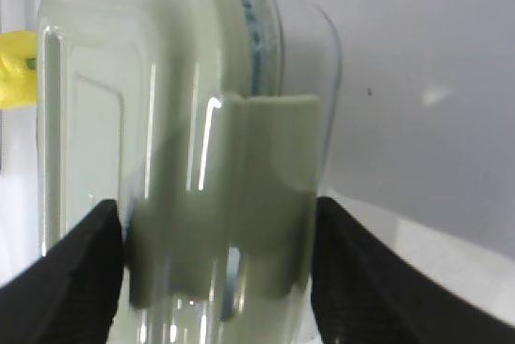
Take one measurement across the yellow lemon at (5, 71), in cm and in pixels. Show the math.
True size ~ 4.4 cm
Endpoints: (5, 33), (5, 107)
Size in the image = 107 - 33 = 74 px
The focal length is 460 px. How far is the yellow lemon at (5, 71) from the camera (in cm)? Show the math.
Distance from the camera = focal length * true size / size in the image = 460 * 4.4 / 74 = 27.4 cm
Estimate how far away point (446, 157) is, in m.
0.113
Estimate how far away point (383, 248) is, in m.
0.092
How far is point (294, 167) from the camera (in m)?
0.099
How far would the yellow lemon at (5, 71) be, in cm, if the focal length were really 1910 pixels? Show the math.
Distance from the camera = focal length * true size / size in the image = 1910 * 4.4 / 74 = 113.6 cm
